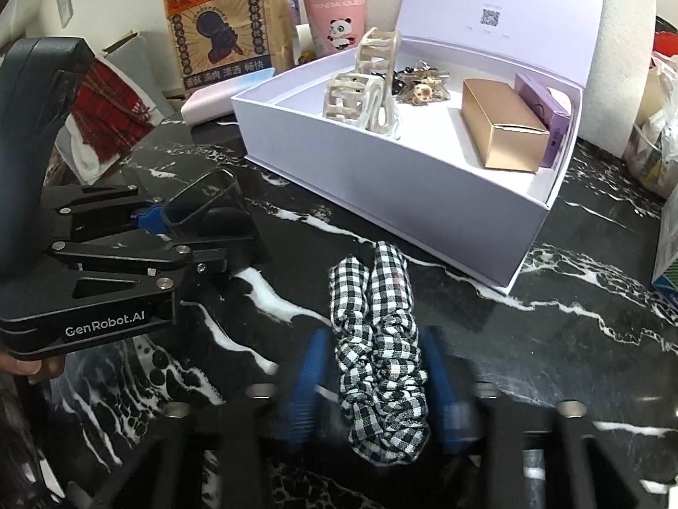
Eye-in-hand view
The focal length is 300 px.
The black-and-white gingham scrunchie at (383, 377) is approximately 30 millimeters in width.
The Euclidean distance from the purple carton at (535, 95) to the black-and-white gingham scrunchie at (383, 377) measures 232 millimeters.
